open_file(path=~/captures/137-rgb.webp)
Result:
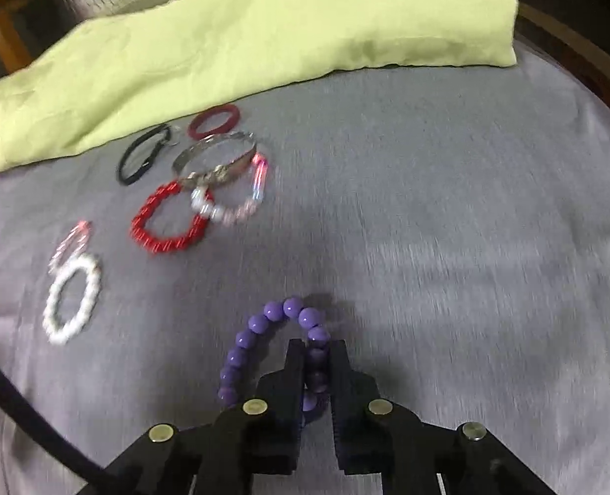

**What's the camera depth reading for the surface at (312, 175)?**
7.4 in

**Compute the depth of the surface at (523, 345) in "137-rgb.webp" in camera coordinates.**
4.5 in

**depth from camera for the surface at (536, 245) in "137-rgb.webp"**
5.5 in

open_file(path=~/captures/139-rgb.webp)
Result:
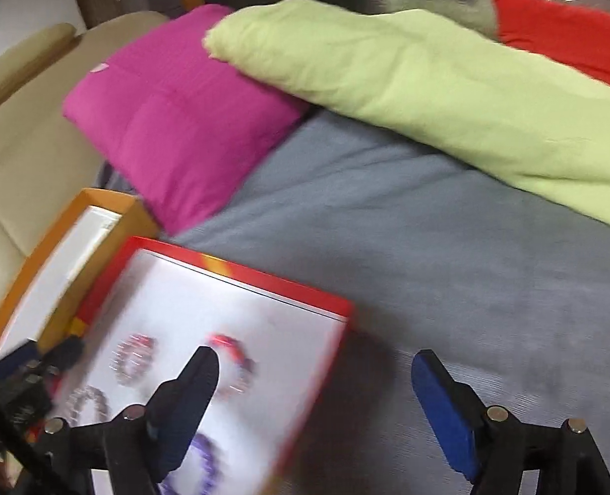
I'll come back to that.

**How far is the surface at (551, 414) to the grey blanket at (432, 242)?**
6.9 in

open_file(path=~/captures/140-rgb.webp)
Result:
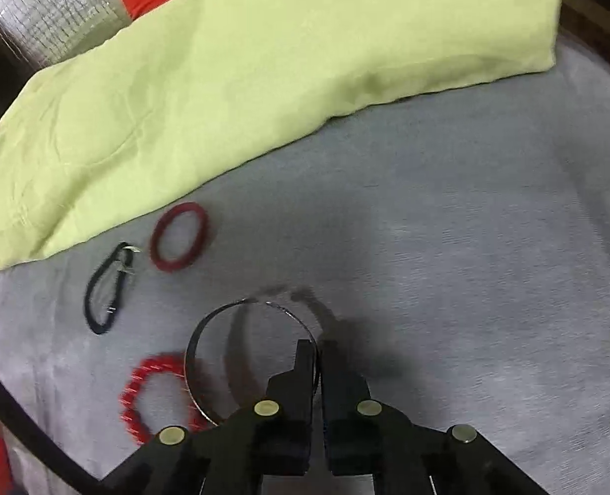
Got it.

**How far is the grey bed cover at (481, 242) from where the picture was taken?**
5.2 in

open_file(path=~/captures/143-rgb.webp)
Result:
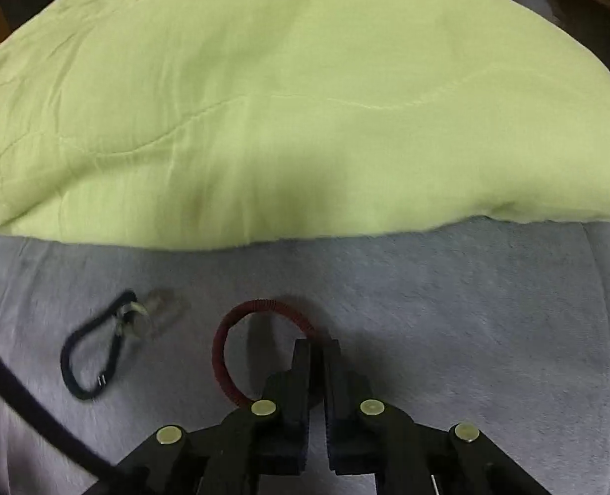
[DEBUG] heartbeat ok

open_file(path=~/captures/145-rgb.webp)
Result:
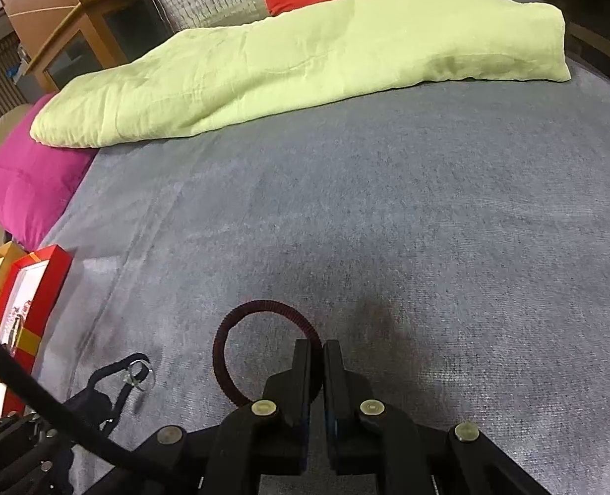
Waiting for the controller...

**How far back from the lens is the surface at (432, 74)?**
11.1 in

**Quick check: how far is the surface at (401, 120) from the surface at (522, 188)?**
5.2 in

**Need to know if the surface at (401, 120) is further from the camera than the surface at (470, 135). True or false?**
true

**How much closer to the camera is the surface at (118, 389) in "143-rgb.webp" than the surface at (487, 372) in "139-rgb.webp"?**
1.7 in

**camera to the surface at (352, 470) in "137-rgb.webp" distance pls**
2.4 in

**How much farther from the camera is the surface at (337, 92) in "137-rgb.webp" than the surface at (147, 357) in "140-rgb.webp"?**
3.3 in

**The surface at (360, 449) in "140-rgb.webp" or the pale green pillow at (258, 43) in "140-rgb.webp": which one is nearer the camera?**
the surface at (360, 449) in "140-rgb.webp"

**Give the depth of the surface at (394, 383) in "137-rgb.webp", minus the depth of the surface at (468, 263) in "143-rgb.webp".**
-1.1 in

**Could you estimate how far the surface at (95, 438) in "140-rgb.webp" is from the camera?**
5.6 in

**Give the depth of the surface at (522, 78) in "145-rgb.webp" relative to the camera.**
10.2 in

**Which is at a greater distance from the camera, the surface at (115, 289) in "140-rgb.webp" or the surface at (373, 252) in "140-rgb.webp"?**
the surface at (115, 289) in "140-rgb.webp"

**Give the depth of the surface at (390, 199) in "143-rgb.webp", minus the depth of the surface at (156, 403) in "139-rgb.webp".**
2.5 in

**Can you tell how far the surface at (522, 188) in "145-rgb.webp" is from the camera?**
6.8 in

